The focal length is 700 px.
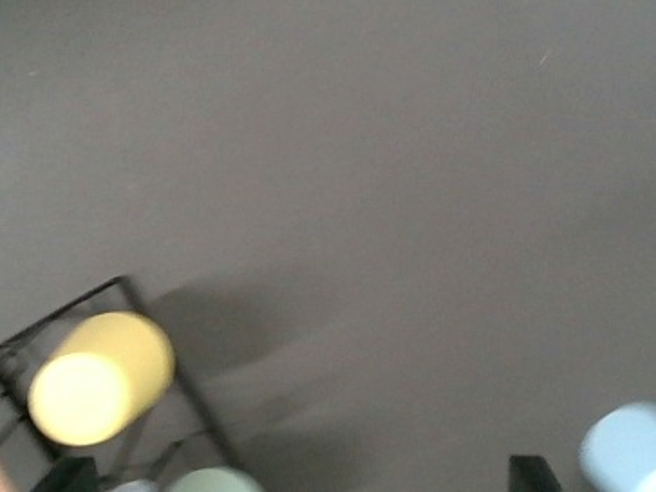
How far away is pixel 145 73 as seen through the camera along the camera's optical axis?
0.530 m

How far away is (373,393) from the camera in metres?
0.586

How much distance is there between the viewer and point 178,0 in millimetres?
519

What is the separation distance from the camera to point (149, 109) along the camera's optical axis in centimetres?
53.5

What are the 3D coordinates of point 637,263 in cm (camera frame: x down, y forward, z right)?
(1.4, 56.9, 25.3)

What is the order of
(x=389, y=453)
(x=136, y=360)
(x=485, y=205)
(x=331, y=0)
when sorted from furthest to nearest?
(x=389, y=453) → (x=485, y=205) → (x=331, y=0) → (x=136, y=360)

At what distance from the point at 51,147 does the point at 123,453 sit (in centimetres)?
25.9

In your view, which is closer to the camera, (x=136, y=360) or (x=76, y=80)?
(x=136, y=360)

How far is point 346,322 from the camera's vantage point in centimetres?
57.3

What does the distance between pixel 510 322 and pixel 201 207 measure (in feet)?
0.880

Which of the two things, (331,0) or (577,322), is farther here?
(577,322)

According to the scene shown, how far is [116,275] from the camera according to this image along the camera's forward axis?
0.561 metres

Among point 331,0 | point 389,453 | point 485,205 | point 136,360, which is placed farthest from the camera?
point 389,453

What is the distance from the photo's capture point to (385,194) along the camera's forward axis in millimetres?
553

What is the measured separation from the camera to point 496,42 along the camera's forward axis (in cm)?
53.1

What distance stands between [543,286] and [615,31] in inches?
8.16

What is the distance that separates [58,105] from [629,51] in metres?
0.442

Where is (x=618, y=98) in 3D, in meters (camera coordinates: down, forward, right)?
(-0.115, 0.542, 0.228)

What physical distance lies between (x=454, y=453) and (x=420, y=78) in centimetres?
31.4

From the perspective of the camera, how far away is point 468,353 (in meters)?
0.581

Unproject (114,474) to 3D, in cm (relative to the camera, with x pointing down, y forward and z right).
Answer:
(19.4, 59.5, -18.0)

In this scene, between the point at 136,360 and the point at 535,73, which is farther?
the point at 535,73

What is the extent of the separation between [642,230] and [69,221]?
459 mm
